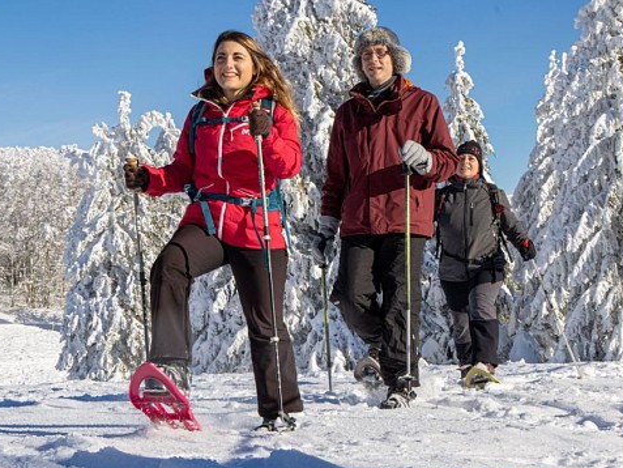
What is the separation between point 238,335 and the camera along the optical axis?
16.9m

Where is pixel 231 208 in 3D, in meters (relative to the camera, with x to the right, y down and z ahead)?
(-0.47, -0.15, 4.33)

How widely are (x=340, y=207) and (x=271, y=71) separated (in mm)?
1401

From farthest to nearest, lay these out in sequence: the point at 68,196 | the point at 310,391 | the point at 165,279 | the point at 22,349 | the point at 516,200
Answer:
the point at 68,196, the point at 22,349, the point at 516,200, the point at 310,391, the point at 165,279

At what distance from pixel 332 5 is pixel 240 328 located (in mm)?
7676

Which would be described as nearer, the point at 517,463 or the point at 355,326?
the point at 517,463

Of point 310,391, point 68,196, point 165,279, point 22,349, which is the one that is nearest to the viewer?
point 165,279

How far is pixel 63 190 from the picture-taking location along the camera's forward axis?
230 ft

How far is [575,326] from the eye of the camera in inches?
666

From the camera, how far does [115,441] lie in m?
3.66

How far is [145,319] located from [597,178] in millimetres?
14843

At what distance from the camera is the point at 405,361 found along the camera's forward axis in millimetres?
5128

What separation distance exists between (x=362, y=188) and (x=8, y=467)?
9.90 feet

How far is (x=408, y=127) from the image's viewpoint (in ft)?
17.0

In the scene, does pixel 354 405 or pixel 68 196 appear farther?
pixel 68 196

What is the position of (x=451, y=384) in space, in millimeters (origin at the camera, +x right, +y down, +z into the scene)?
(1309, 1412, 6849)

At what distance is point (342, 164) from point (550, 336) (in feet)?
48.9

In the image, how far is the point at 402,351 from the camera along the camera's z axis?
16.8 feet

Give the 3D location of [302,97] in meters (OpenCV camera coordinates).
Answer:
(-0.21, -3.13, 16.95)

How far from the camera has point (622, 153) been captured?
1666 centimetres

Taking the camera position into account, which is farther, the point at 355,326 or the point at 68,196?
the point at 68,196

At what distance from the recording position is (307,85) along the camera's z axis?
16.7m

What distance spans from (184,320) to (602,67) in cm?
1594
